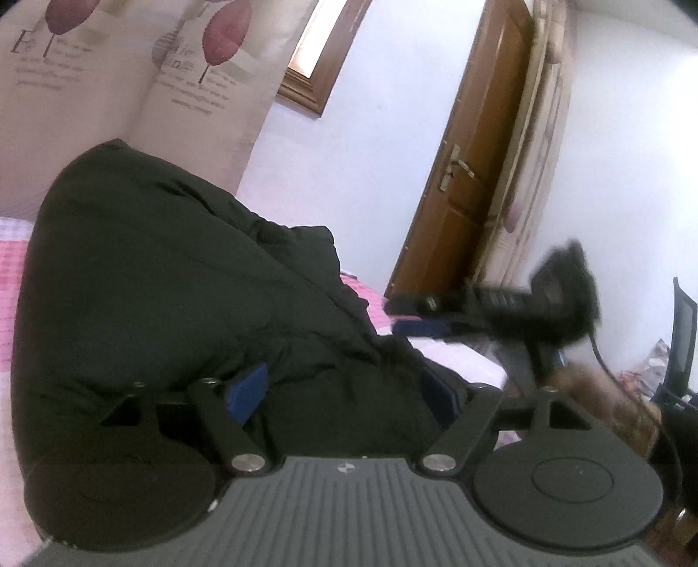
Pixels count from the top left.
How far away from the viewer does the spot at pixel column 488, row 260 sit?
Around 134.2cm.
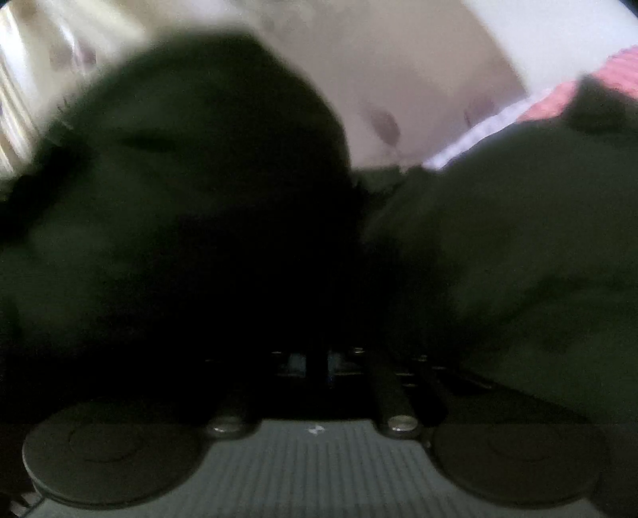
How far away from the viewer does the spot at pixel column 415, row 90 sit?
Around 32.1cm.
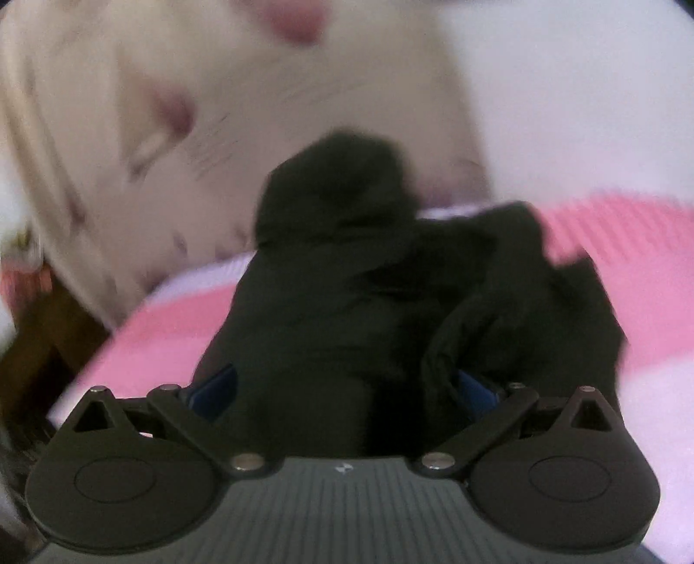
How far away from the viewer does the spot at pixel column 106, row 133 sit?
Around 48.8cm.
